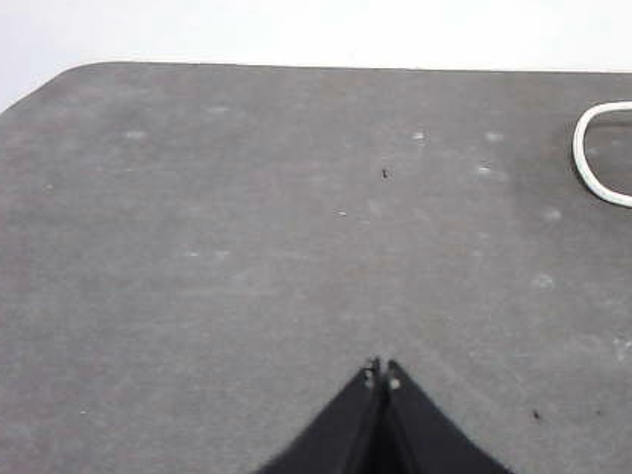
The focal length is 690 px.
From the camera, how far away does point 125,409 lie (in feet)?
1.025

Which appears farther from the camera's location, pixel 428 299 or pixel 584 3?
pixel 584 3

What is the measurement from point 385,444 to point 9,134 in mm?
568

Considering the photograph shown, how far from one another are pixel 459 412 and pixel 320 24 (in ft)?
1.760

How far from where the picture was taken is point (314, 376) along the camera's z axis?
0.326m

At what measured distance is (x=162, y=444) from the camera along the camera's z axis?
0.963ft

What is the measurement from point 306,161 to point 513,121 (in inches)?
7.82

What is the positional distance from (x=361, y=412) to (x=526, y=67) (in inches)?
27.88

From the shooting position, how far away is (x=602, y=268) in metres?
0.395

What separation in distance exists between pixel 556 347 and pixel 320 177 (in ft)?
0.770

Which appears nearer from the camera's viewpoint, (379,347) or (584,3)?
(379,347)

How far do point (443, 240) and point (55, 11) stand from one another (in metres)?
0.533

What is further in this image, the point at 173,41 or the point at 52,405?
the point at 173,41

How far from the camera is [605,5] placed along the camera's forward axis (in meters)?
0.704

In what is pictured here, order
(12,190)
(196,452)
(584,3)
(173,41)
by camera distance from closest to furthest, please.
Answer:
(196,452)
(12,190)
(584,3)
(173,41)

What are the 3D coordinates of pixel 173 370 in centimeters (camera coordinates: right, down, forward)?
(-6.7, 6.3, 33.3)

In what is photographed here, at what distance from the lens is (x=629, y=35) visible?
71.7 cm

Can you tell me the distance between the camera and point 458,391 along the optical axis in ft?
1.023

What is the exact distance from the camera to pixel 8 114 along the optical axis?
644 mm

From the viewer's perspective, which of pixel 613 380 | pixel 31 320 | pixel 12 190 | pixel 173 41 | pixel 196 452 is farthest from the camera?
pixel 173 41

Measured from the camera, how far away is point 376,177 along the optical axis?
0.510 m

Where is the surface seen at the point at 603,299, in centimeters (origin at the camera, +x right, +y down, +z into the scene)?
(15.9, 3.5, 36.9)

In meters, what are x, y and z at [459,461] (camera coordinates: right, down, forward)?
(0.019, 0.030, 0.090)
